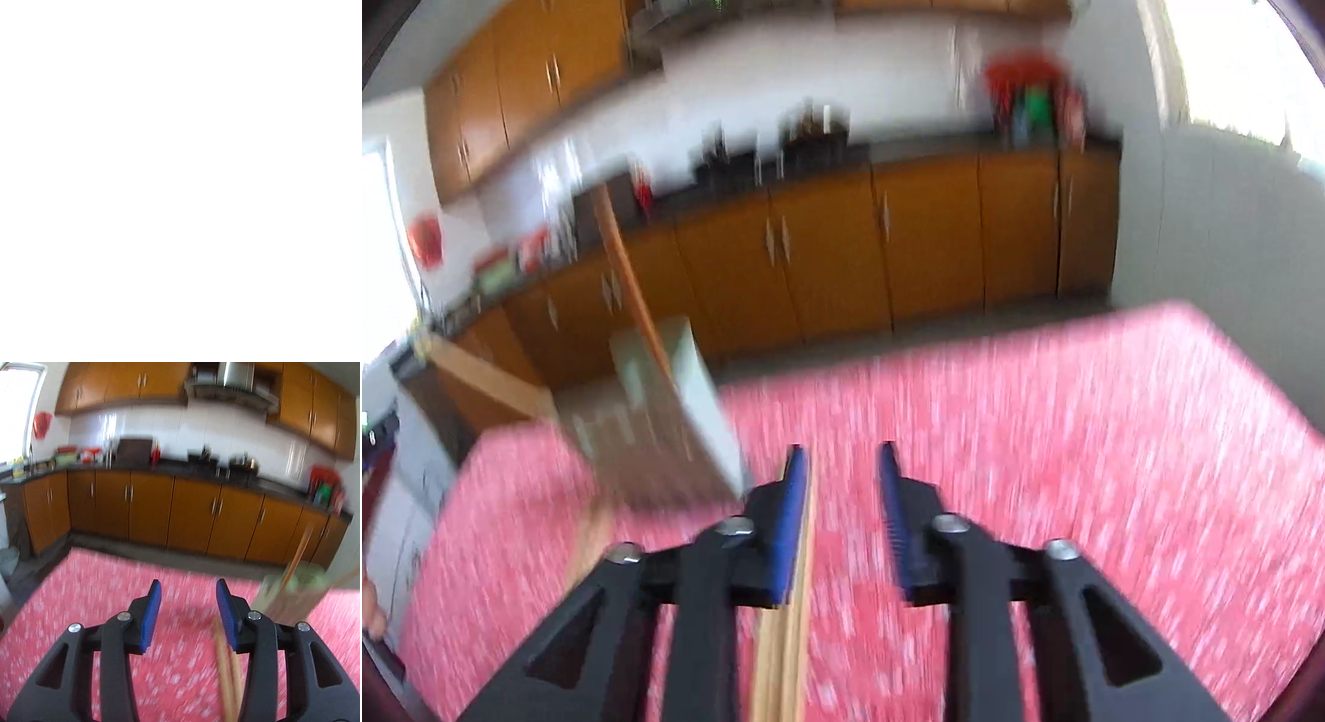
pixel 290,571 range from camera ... 0.6 feet
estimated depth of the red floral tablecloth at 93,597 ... 1.0 feet
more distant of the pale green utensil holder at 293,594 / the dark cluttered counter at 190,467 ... the dark cluttered counter
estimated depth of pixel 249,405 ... 3.8 feet
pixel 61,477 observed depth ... 4.2 feet
